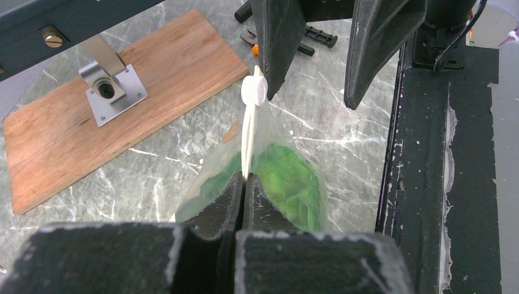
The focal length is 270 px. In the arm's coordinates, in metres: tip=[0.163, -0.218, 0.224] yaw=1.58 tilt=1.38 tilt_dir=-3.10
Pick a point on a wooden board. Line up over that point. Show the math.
Wooden board: pixel (188, 64)
Spot straight below the gripper: (286, 239)
Error right in the image ≈ -0.162 m
Error up in the image ≈ 0.304 m
Image right, in the arm's axes = (cos(yaw), sin(yaw)) = (cos(1.58), sin(1.58)) = (-0.009, 1.000)
Image up, in the arm's axes = (-sin(yaw), cos(yaw)) = (-1.000, -0.009)
Move = error right × image right + error up × image up = -0.162 × (-0.009, 1.000) + 0.304 × (-1.000, -0.009) = (-0.303, -0.165) m
New position = tip + move = (0.163, -0.218) + (-0.303, -0.165) = (-0.140, -0.383) m
Length of the move = √((-0.303)² + (-0.165)²) = 0.345 m
Lined up before the move (within 0.02 m)? 0.345 ≥ 0.02, so no
